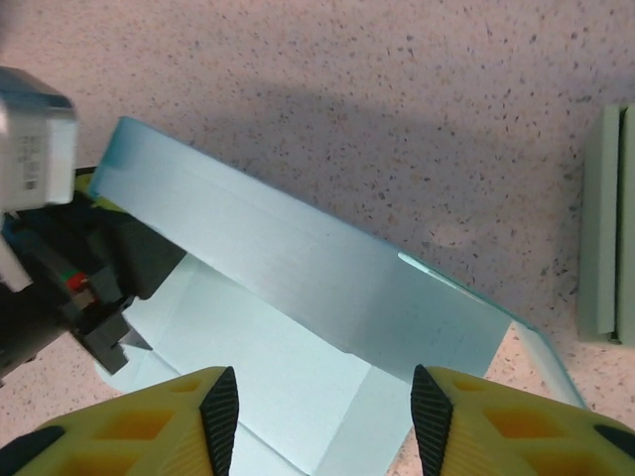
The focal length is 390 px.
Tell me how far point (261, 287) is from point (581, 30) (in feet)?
0.744

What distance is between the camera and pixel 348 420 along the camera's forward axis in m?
0.224

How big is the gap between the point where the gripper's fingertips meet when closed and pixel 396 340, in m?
0.043

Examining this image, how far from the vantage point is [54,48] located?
1.221ft

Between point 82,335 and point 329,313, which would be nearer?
point 329,313

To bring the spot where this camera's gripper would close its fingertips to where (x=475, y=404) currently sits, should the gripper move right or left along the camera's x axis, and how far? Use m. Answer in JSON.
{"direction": "right", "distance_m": 0.027}

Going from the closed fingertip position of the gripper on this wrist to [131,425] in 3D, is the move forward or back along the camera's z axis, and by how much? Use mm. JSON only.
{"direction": "back", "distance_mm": 22}

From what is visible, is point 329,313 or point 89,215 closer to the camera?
point 329,313

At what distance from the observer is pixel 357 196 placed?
245mm

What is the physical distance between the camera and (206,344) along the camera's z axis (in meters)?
0.264

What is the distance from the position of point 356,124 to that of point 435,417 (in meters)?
0.207

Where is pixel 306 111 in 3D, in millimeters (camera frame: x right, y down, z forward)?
(-9, -90, 266)

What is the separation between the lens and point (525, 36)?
0.224m

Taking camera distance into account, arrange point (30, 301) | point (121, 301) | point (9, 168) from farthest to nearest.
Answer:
point (121, 301) → point (30, 301) → point (9, 168)

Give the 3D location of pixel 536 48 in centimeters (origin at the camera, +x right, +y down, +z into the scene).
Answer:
(12.5, -11.2, 22.1)

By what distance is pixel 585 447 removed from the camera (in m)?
0.057

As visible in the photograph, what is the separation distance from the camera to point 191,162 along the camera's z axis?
163 millimetres

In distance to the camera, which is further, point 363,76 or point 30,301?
point 363,76

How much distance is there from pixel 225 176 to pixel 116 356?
104 mm

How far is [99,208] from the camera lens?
0.181 m

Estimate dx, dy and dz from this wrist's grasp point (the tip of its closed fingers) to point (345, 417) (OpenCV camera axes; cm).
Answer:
(1.4, 6.8, 13.2)

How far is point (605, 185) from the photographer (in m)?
0.163

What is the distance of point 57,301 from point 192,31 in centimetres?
25.4

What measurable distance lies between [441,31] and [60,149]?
0.222 m

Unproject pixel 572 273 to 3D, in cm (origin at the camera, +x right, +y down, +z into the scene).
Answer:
(13.1, 1.6, 19.9)

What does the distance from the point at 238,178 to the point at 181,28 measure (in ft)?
0.785

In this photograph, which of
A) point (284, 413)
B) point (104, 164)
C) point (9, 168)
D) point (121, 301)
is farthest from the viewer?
point (284, 413)
